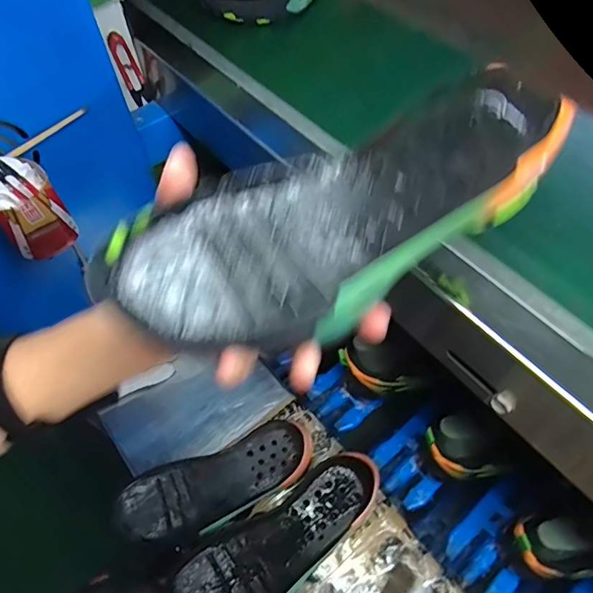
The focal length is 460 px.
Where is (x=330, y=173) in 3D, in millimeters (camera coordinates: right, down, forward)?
(20, -74, 277)

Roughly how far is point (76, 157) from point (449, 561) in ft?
2.26

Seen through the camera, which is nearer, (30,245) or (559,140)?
(559,140)

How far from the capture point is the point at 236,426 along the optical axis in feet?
2.17

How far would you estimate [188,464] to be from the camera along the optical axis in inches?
23.85

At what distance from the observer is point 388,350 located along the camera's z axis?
62.0 cm

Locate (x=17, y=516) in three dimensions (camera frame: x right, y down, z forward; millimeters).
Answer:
(-303, 239, 501)

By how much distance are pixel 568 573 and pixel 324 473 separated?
0.30 metres

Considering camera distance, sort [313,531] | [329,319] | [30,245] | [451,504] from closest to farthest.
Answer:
[329,319]
[30,245]
[313,531]
[451,504]

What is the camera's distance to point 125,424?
671mm

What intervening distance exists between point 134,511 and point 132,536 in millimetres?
28

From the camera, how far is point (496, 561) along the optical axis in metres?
0.60

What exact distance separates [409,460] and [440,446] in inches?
4.14

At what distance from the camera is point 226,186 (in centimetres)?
27.7

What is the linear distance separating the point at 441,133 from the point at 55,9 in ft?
1.36

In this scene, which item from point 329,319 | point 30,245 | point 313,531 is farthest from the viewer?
point 313,531

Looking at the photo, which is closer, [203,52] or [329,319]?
[329,319]

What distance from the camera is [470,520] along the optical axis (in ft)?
2.06

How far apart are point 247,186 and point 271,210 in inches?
0.78

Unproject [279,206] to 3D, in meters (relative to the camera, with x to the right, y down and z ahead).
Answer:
(-0.010, -0.054, 0.276)

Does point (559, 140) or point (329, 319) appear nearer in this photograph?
point (329, 319)

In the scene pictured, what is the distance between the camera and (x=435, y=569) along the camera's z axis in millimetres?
561

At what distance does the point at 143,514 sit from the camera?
57.4 centimetres
